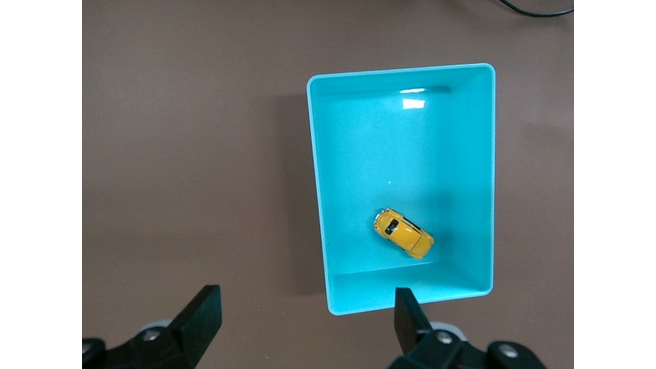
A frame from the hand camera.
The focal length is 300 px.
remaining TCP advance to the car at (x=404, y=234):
31 centimeters
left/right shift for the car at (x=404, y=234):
right 13 centimeters
